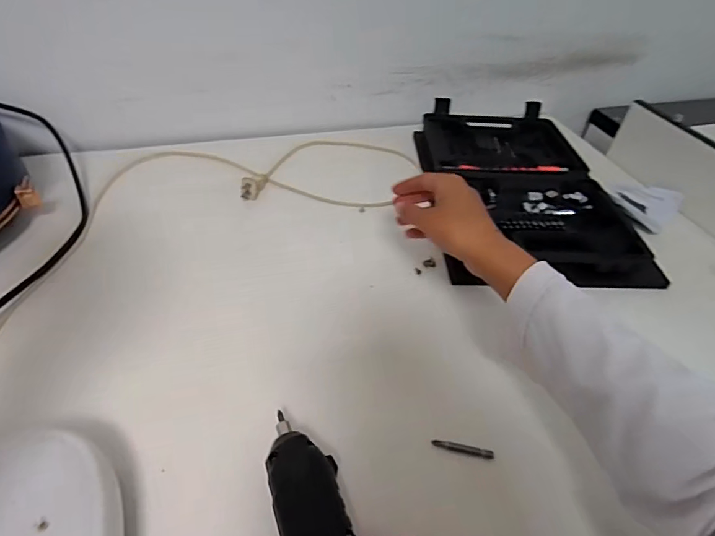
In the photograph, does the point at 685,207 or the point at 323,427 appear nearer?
the point at 323,427

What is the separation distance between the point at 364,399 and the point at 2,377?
0.297 metres

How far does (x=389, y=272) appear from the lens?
493mm

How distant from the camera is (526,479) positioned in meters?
0.343

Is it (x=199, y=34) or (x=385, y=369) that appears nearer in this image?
(x=385, y=369)

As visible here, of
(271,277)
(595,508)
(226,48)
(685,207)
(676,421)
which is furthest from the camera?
(226,48)

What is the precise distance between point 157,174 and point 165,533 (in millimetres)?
439

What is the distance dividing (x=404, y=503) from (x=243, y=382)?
163 mm

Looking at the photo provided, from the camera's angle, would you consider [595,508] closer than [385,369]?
Yes

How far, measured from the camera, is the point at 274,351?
410mm

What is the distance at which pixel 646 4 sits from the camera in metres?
0.985

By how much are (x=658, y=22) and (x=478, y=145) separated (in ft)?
2.261

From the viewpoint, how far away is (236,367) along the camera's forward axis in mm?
396

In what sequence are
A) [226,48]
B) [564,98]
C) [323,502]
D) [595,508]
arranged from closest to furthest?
[323,502] → [595,508] → [226,48] → [564,98]

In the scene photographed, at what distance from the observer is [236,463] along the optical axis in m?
0.341

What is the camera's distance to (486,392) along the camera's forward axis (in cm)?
38.3

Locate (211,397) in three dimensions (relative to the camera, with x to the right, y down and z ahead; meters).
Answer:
(-0.121, 0.107, 0.371)

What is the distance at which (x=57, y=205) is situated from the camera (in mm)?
525

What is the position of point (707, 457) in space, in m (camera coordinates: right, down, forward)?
(0.183, 0.099, 0.234)

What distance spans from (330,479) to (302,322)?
0.164m

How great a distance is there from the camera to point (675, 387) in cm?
25.6

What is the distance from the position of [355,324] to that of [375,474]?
14.4cm

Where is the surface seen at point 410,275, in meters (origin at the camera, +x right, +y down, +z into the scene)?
(0.058, 0.008, 0.495)
